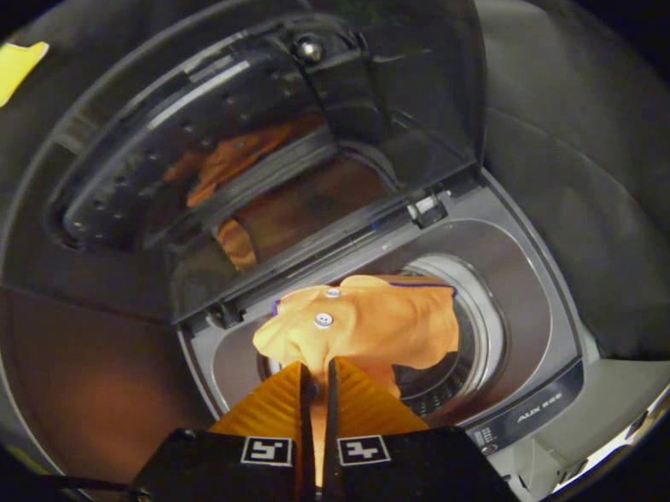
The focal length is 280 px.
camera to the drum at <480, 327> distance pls Close to 9.0 inches.
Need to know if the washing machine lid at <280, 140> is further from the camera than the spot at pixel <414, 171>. no
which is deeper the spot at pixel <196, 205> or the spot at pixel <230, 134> My answer is the spot at pixel <196, 205>.
